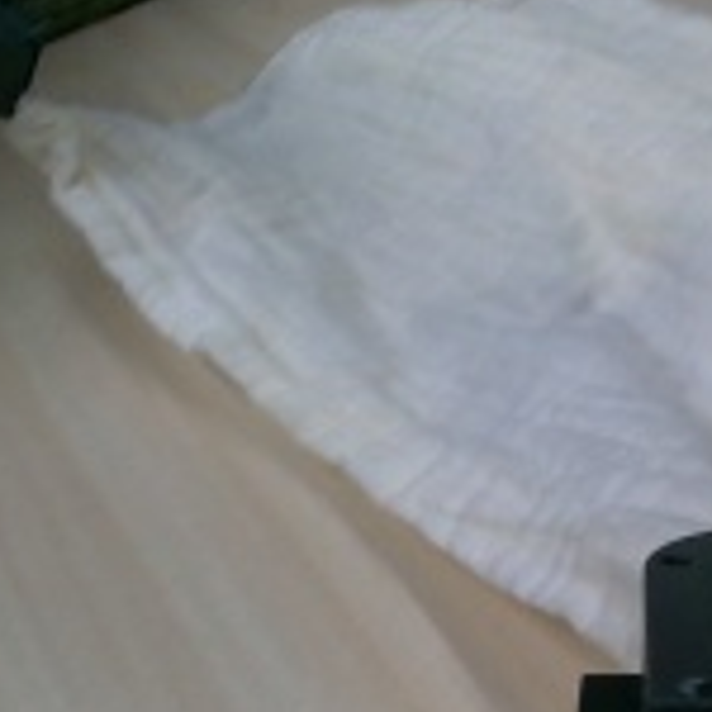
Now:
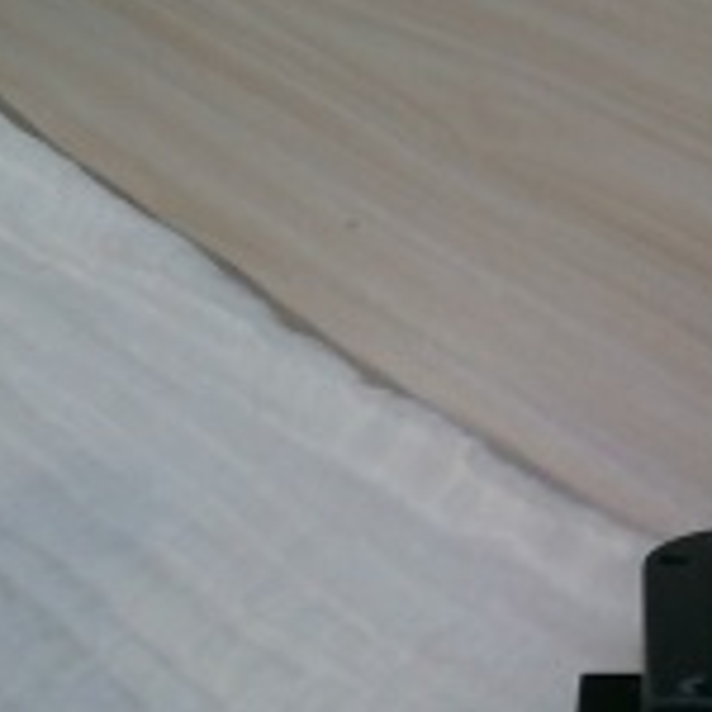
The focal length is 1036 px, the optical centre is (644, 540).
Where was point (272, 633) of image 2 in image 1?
out of view
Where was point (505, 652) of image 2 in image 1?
out of view
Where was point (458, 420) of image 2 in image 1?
out of view
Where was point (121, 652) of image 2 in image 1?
out of view
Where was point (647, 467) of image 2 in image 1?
out of view
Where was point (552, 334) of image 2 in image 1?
out of view
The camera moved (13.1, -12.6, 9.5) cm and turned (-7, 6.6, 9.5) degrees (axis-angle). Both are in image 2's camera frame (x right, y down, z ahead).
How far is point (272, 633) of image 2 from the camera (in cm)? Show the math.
Match in image 1: out of view, so can't triangulate
Depth by eye ≈ 14.2 cm
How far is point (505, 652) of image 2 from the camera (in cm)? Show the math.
Match in image 1: out of view, so can't triangulate
Depth by eye ≈ 13.8 cm
